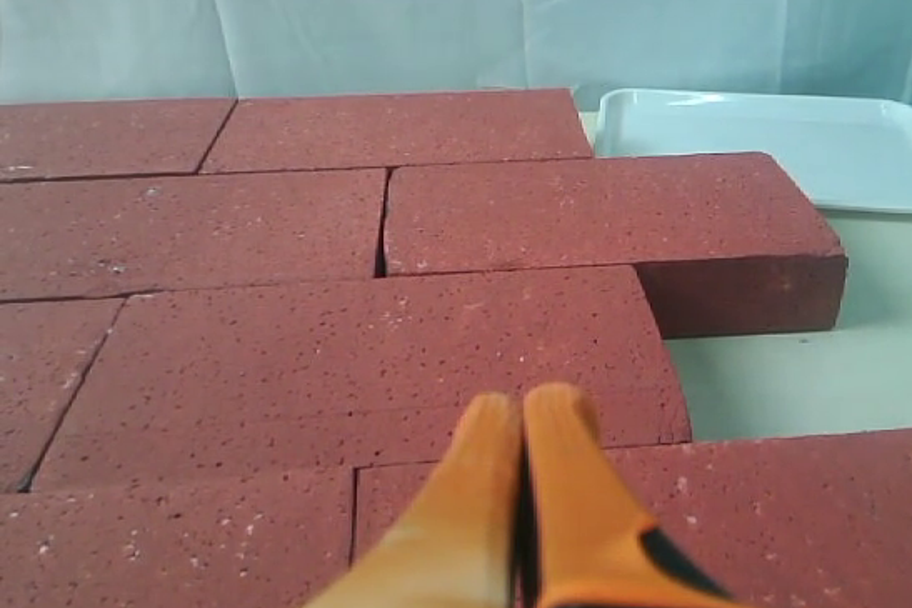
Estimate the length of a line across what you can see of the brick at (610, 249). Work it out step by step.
Actual size ≈ 23.1 cm
Edges: (386, 257), (838, 241)
Size in the image = √((838 − 386)² + (257 − 241)²) = 452 px
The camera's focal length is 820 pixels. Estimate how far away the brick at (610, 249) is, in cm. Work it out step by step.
Distance = focal length × actual size ÷ size in the image = 820 × 23.1 ÷ 452 = 41.9 cm
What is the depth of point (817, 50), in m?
0.709
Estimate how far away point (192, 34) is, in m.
0.654
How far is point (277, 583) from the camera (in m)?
0.249
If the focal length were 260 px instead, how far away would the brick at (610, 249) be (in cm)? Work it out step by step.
Distance = focal length × actual size ÷ size in the image = 260 × 23.1 ÷ 452 = 13.3 cm
